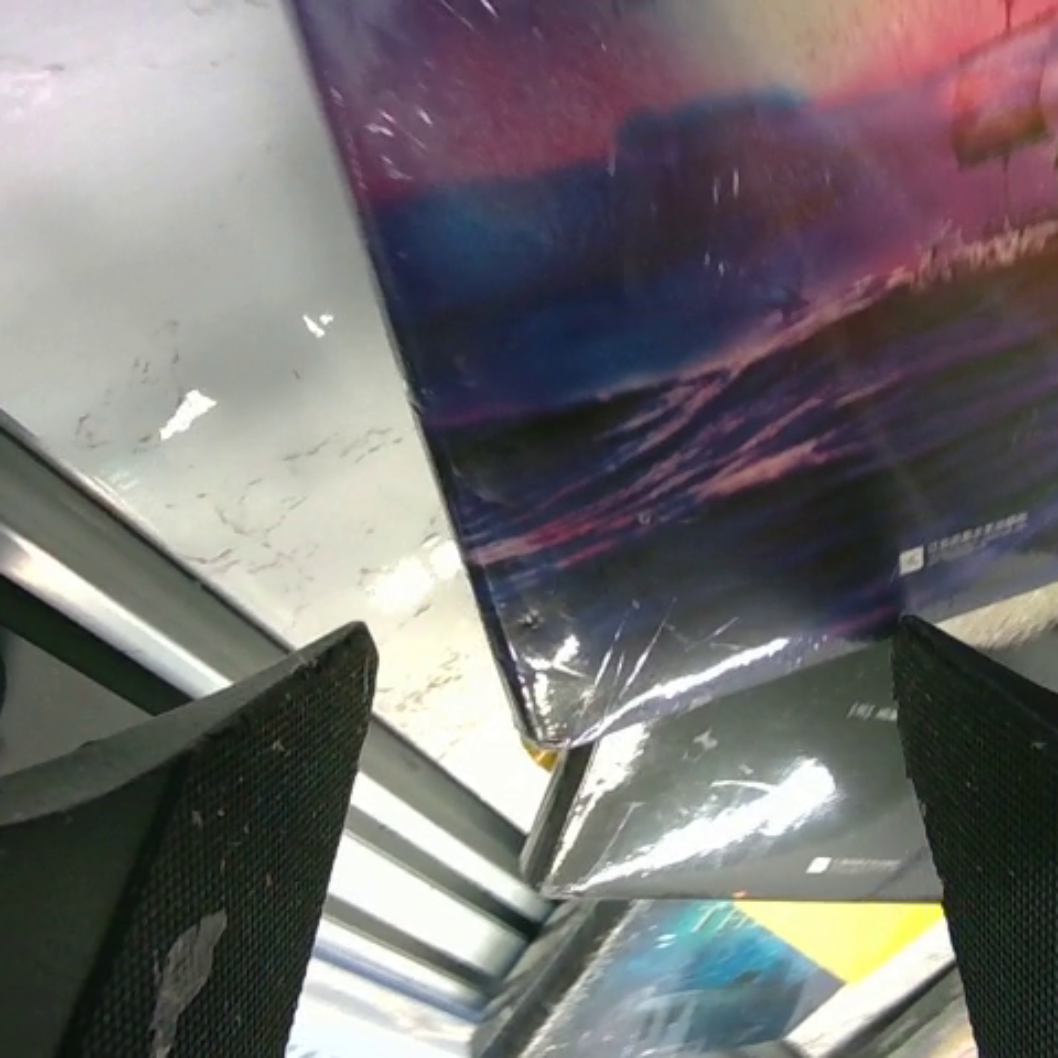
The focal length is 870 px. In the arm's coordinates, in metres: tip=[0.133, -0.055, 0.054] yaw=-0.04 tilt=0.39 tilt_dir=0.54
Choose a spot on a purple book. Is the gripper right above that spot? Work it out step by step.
Purple book: pixel (816, 318)
Where the gripper would land: (626, 639)
Gap right in the image ≈ 0.030 m
Gap up in the image ≈ 0.054 m
Image right, in the arm's axes = (cos(yaw), sin(yaw)) = (cos(-0.04), sin(-0.04)) = (0.999, -0.040)
Image up, in the arm's axes = (-sin(yaw), cos(yaw)) = (0.040, 0.999)
Move = gap right × image right + gap up × image up = 0.030 × (0.999, -0.040) + 0.054 × (0.040, 0.999) = (0.032, 0.053) m
Goal = tip + move = (0.133, -0.055) + (0.032, 0.053) = (0.165, -0.002) m
Distance to move = √(0.032² + 0.053²) = 0.062 m
Lined up (within 0.02 m)? 0.062 ≥ 0.02, so no
